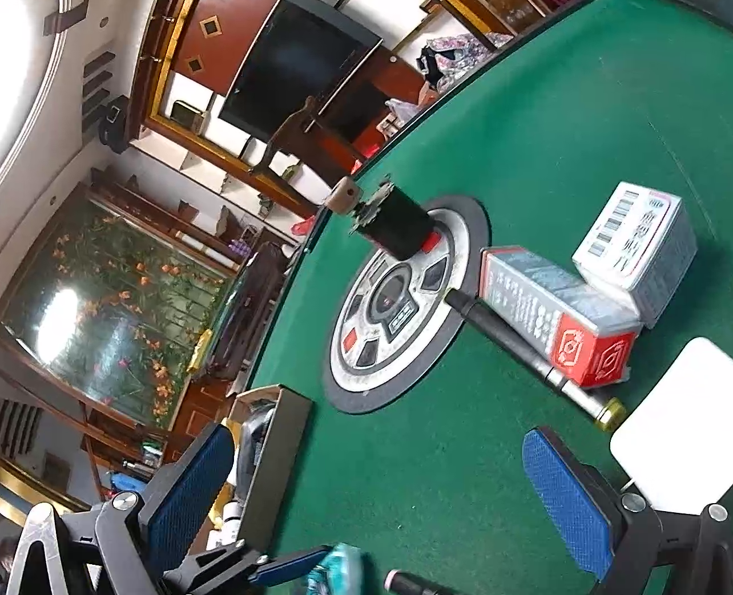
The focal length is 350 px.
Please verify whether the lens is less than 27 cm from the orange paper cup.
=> The camera can't see the orange paper cup from here.
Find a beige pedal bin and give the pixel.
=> This image doesn't seem to have a beige pedal bin in it.
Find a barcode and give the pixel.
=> 613,223
